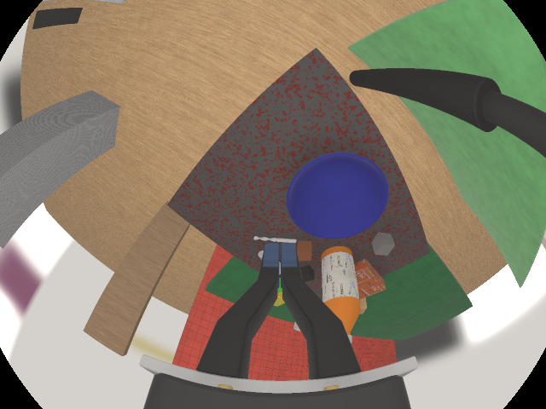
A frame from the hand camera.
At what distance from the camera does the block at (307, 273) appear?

39.0 cm or so.

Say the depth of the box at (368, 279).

Close to 37.9 cm.

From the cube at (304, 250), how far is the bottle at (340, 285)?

Somewhere around 9.2 cm.

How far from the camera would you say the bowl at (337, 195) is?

It's about 28.5 cm away.

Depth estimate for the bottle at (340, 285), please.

29.0 cm.

